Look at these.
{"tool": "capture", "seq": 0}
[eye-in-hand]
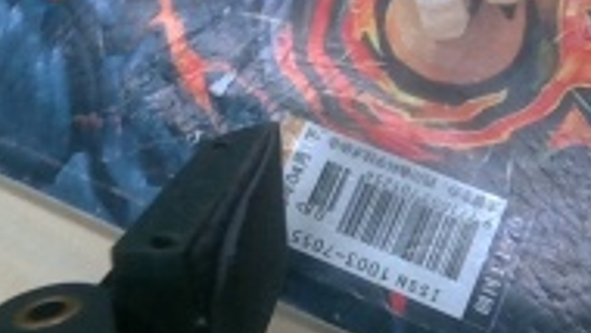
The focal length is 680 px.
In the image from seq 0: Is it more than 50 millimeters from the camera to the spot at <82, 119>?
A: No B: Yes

B

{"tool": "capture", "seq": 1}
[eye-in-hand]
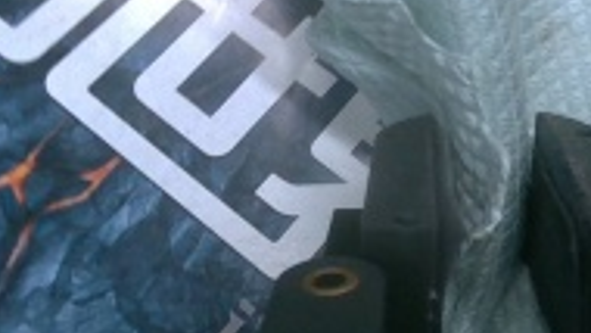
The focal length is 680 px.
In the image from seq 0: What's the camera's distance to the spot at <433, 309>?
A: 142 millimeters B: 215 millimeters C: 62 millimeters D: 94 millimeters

D

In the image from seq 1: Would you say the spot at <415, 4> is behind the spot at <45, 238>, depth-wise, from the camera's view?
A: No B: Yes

A

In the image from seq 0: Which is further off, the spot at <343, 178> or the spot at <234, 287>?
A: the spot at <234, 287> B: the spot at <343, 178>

B

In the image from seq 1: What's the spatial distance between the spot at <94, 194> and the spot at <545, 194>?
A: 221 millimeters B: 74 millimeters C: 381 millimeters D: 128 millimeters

B

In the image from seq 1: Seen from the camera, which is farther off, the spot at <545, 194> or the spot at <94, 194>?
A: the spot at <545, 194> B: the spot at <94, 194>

B

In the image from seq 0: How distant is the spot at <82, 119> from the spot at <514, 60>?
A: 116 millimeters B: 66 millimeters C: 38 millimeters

B

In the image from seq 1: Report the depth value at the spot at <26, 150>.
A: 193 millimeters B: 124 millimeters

B

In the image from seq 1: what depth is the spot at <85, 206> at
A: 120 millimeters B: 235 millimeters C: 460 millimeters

A

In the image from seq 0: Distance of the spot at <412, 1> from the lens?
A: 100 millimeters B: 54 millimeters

A

